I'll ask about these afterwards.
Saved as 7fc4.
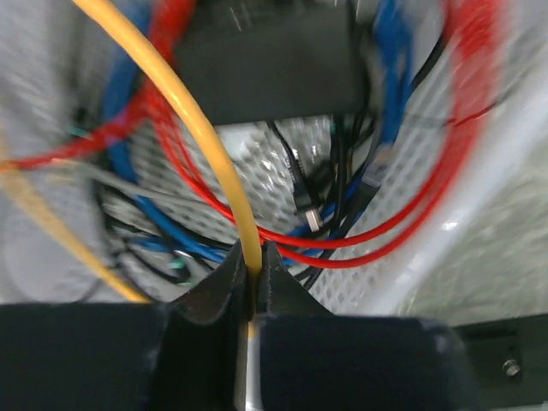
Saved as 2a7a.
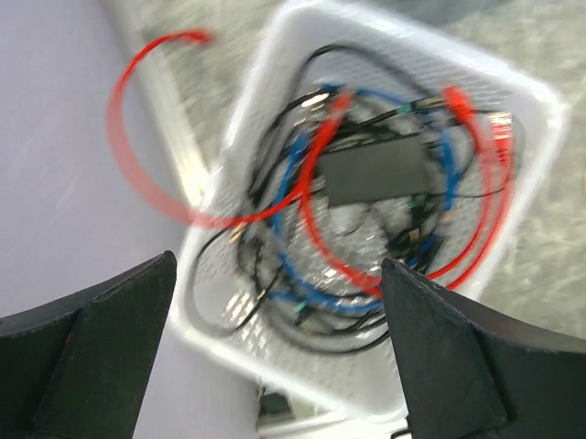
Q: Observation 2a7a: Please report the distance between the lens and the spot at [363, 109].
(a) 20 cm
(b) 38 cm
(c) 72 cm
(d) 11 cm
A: b
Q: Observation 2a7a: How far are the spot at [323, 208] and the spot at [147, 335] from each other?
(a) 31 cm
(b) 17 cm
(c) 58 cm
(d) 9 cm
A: a
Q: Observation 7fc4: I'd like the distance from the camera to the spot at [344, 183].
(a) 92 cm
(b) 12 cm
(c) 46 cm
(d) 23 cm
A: d
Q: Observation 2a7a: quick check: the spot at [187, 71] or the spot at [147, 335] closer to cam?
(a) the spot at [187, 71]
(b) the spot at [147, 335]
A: b
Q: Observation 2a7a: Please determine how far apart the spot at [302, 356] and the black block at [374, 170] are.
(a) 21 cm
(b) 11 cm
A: a
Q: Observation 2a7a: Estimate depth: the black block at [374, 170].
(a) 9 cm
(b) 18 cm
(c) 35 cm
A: c
